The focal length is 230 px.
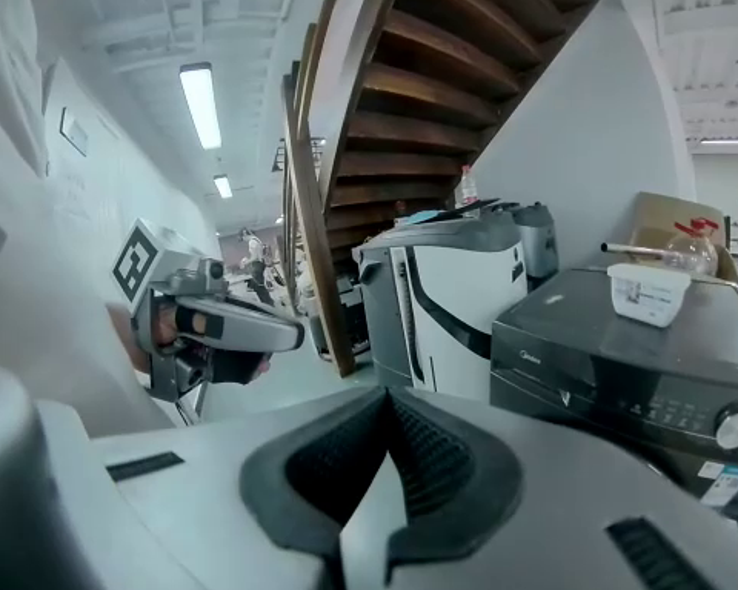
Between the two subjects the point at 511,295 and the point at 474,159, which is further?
the point at 474,159

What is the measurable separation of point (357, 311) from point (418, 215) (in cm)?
127.8

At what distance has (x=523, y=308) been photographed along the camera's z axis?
49.3 cm

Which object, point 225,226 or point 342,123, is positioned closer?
point 342,123

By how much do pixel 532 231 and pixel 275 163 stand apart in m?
3.64

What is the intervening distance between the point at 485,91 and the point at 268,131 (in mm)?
2420

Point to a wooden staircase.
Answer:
[408,59]

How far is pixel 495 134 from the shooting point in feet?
4.57

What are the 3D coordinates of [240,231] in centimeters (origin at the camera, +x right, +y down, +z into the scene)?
(-228.6, -109.2, 379.8)

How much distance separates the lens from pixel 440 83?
3.330ft

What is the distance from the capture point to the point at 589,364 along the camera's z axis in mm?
283

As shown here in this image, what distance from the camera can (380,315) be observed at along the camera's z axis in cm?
102.5

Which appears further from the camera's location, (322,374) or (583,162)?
(322,374)

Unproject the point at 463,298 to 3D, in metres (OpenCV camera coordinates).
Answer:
(0.307, 0.015, 0.718)

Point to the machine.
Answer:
[638,351]

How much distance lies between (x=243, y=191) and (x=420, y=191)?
3.41 metres

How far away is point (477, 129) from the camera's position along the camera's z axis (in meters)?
1.46

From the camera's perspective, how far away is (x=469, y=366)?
0.75 m

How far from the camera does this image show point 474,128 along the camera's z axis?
1438 mm
